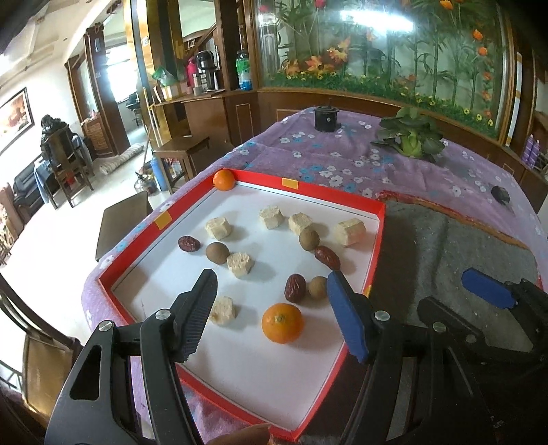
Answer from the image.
Which of these two is further from the camera: point (299, 388), point (218, 96)?
[A] point (299, 388) [B] point (218, 96)
Answer: [B] point (218, 96)
Checking: how far is point (197, 155) from my camera right now?
[A] 0.586m [B] 1.344m [C] 0.888m
Answer: [B] 1.344m
How much extra depth does point (222, 345) have over point (342, 320)?
[A] 0.067m [B] 0.138m
Answer: [A] 0.067m
Find the distance between point (281, 87) and the camera.
[A] 2.241m [B] 4.060m [C] 1.237m
Answer: [C] 1.237m
Quick one: depth of point (142, 275)?
[A] 0.141m [B] 0.218m [C] 0.335m [D] 0.516m
Answer: [B] 0.218m
